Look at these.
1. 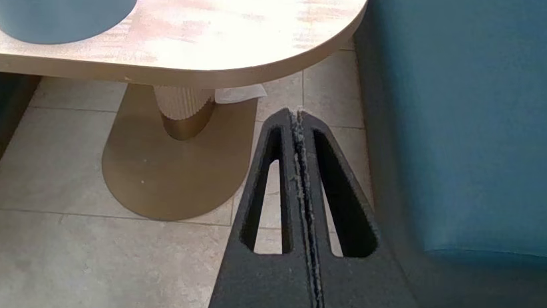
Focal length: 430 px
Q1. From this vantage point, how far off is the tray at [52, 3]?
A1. 28.9 cm

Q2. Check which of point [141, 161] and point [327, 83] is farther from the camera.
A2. Point [327, 83]

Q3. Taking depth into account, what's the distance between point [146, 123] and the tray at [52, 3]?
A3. 89.4 cm

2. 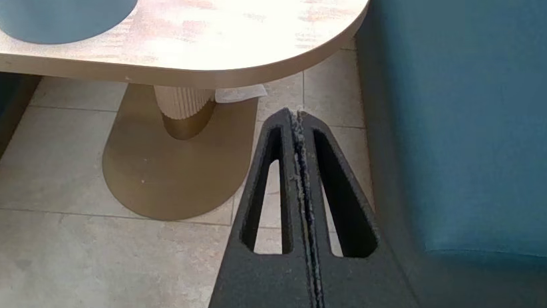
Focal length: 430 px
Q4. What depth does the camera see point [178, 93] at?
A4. 100.2 cm

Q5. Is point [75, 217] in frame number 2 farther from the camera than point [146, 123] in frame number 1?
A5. No

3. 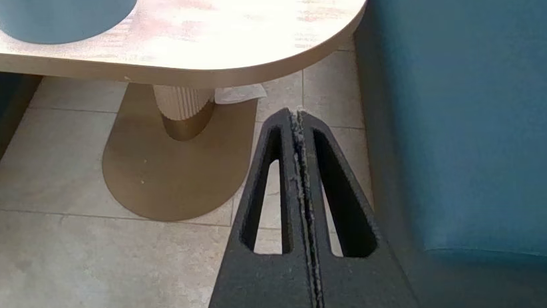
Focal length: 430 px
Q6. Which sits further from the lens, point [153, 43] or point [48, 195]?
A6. Point [48, 195]

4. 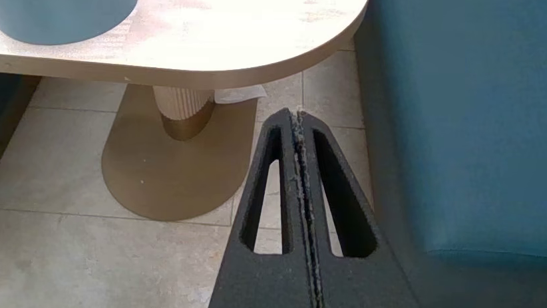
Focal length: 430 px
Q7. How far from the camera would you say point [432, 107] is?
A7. 70.7 cm

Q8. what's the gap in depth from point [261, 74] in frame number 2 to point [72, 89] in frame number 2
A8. 89.6 cm

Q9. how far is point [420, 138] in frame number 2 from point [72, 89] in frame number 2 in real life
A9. 99.8 cm

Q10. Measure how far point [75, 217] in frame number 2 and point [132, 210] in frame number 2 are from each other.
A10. 13.5 cm

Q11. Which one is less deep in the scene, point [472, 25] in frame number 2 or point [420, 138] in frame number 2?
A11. Point [420, 138] in frame number 2

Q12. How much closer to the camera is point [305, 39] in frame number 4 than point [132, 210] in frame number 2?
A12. 68.2 cm

